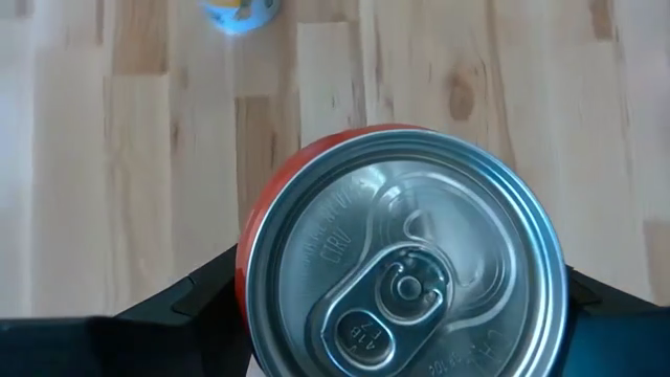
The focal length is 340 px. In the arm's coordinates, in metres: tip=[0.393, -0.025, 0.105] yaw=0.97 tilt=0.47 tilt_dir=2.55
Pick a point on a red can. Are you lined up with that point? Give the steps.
Red can: pixel (403, 263)
Where the gripper would land: (368, 250)
Offset right in the picture ≈ 0.006 m
Offset up in the picture ≈ -0.001 m
Picture right, in the arm's axes = (cos(yaw), sin(yaw)) = (cos(0.97), sin(0.97)) = (0.565, 0.825)
Picture up, in the arm's axes = (-sin(yaw), cos(yaw)) = (-0.825, 0.565)
Move = offset right × picture right + offset up × picture up = 0.006 × (0.565, 0.825) + (-0.001) × (-0.825, 0.565) = (0.004, 0.004) m
New position = tip + move = (0.393, -0.025) + (0.004, 0.004) = (0.397, -0.021) m
Distance to move = √(0.004² + 0.004²) = 0.006 m
Lined up (within 0.02 m)? 0.006 < 0.02, so yes
